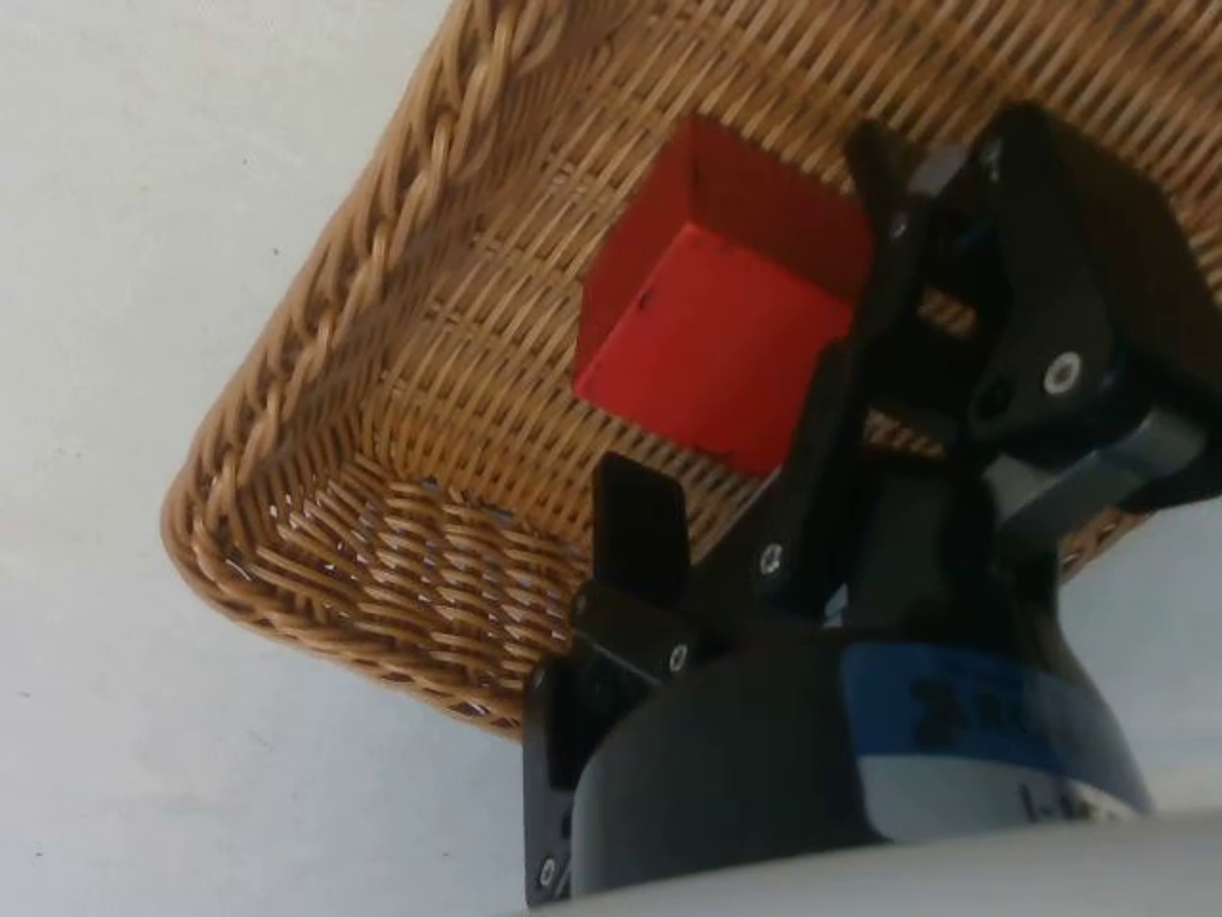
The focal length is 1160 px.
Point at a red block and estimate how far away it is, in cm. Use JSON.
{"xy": [728, 276], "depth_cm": 22.4}
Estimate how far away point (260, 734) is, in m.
0.440
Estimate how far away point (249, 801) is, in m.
0.470
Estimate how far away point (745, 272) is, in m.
0.223
